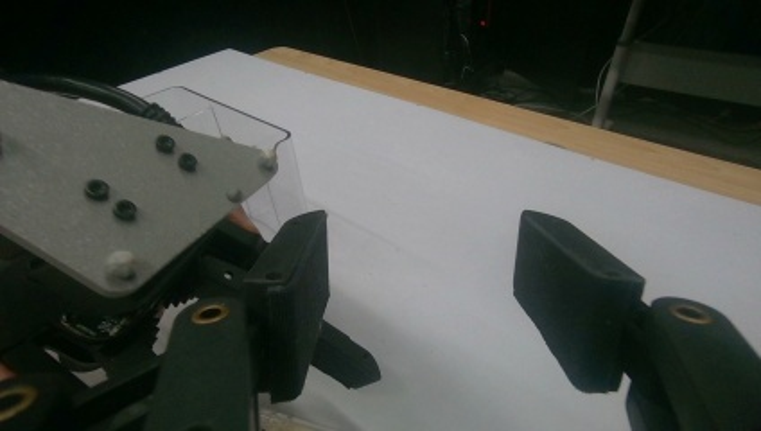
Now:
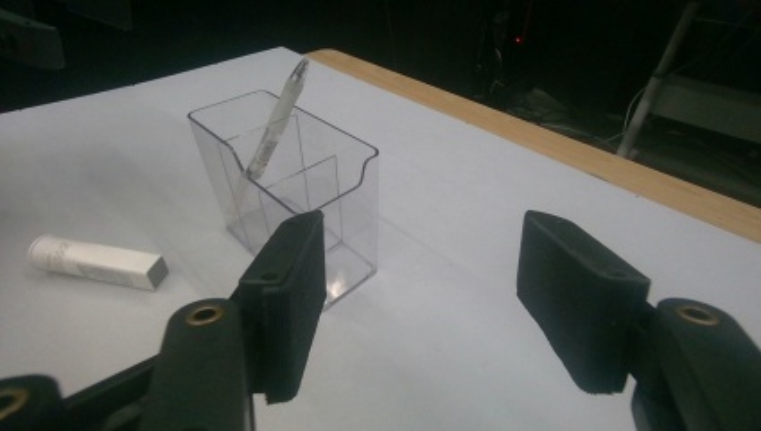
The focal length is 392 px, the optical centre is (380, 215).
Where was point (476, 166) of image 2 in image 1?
[427, 146]
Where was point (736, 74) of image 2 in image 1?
[698, 35]
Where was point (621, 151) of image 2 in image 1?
[596, 123]
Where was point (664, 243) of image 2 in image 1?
[621, 203]
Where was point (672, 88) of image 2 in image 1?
[637, 55]
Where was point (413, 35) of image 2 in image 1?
[376, 27]
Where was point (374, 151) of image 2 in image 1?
[285, 134]
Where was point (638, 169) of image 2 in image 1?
[595, 133]
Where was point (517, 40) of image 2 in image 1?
[482, 23]
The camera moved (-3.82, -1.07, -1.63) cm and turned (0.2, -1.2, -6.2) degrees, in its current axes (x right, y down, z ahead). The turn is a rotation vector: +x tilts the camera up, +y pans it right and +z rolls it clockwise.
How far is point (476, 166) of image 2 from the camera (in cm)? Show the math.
Same point in image 1: (427, 146)
Lens distortion: small
With the camera's turn undone = (427, 146) rotated by (-0.2, 1.2, 6.2) degrees = (442, 153)
Parallax in x = 442 - 476 = -34 px
Pixels from centre = 442 - 380 = 62 px
Depth = (focal length * move right - pixels from centre * move ahead) / parallax = (392 * (-3.82) - 62 * (-1.63)) / (-34) = (-1497.44 - (-101.06)) / (-34) = -1396.38 / (-34) = 41.1 cm
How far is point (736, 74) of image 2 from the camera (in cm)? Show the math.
Same point in image 1: (698, 35)
Lens distortion: small
With the camera's turn undone = (698, 35) rotated by (-0.2, 1.2, 6.2) degrees = (729, 70)
Parallax in x = 729 - 736 = -7 px, too small to triangulate
Depth by eye: about 141.1 cm
